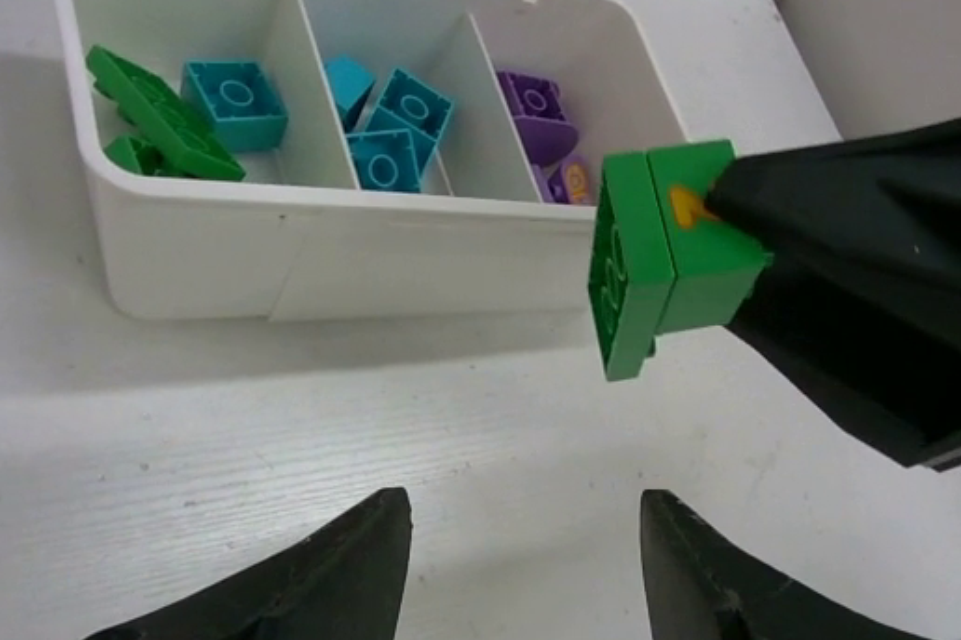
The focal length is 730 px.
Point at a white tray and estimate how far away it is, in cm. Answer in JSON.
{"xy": [287, 242], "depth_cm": 24.5}
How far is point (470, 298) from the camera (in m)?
0.342
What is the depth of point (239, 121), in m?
0.298
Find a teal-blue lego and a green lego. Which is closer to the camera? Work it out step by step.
Teal-blue lego: pixel (233, 93), depth ≈ 30.9 cm
Green lego: pixel (673, 270), depth ≈ 15.4 cm
Depths: 15.4 < 30.9
Closer to the camera: green lego
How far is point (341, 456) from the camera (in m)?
0.299
